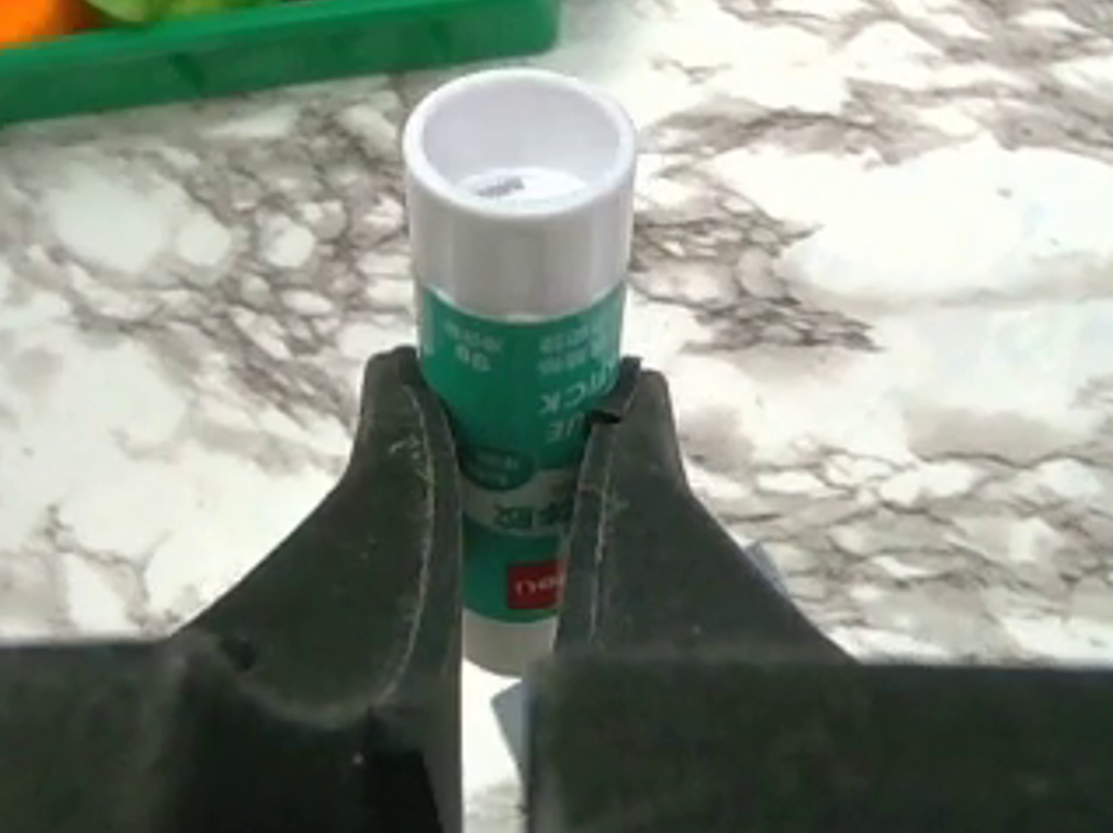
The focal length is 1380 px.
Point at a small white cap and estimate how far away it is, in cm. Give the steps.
Pixel: (516, 155)
Opposite edges: (519, 68), (519, 316)
Size in the image = 316 − 68 = 248 px
Physical size ≈ 2.1 cm
Depth = focal length × physical size / size in the image = 1380 × 2.1 / 248 = 11.7 cm
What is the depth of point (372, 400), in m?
0.13
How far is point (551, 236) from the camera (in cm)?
11.2
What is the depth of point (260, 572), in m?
0.09
